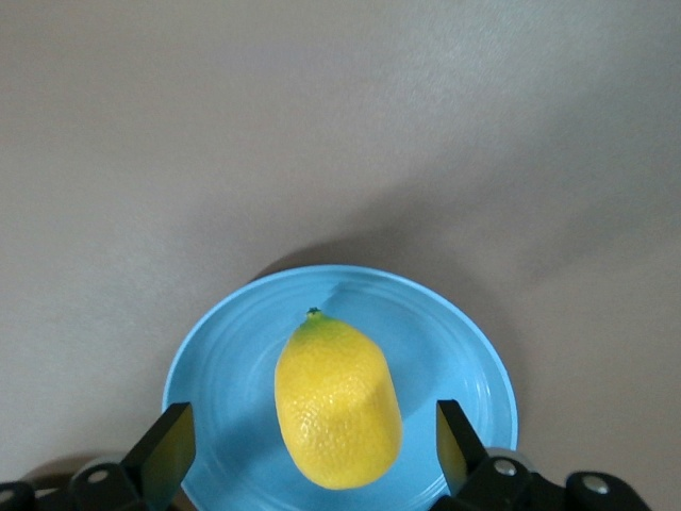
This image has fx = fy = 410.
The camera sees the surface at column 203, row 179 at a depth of 23.0cm.
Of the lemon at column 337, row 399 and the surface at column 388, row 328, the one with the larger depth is the surface at column 388, row 328.
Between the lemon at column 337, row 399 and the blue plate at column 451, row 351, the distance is 8.1cm.
